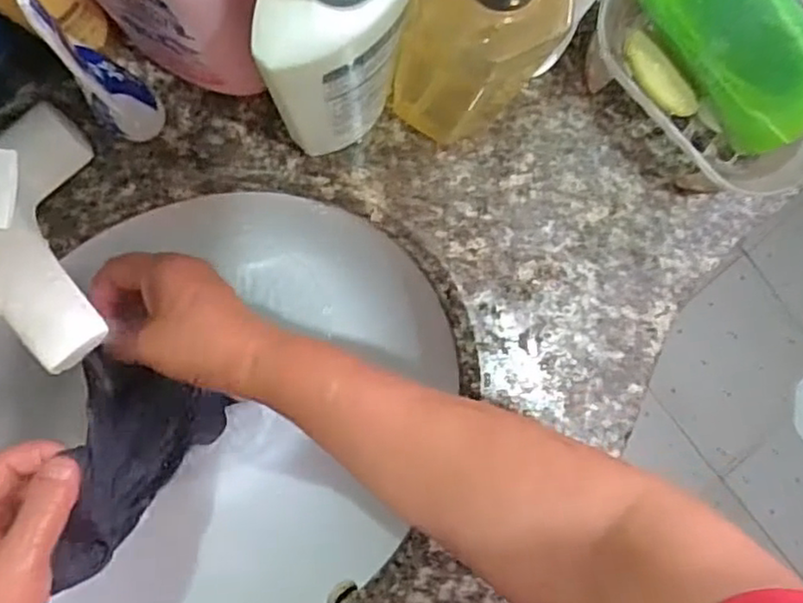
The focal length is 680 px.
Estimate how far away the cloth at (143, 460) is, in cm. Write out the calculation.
Edge pixels: (145, 367), (57, 594)
Actual span ≈ 15.9 cm
Span in the image = √((145 − 57)² + (594 − 367)²) = 243 px
Distance from the camera = focal length × actual span ÷ span in the image = 680 × 15.9 ÷ 243 = 44.5 cm
